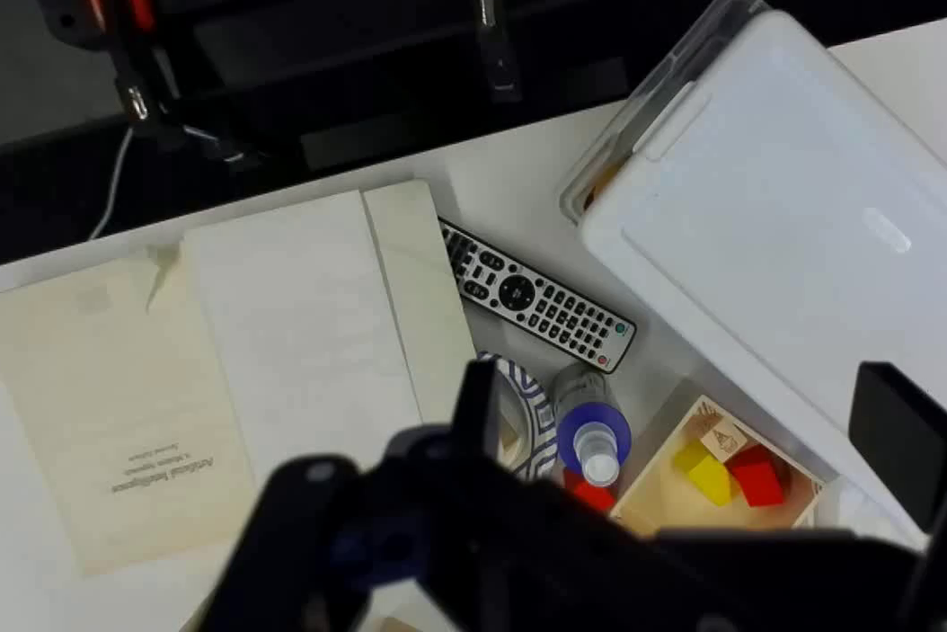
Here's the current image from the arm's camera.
How long is the remote at [539, 305], as best you can tell? Tell me briefly.

Best guess, 170 millimeters.

I need the width of the remote at [539, 305]. Tell me briefly.

The remote at [539, 305]: about 49 millimeters.

Can you tell how far the remote at [539, 305] is from the camera? Tell me briefly.

About 557 millimeters.

distance from camera to the yellow block at [694, 462]? Tell me briefly.

Approximately 577 millimeters.

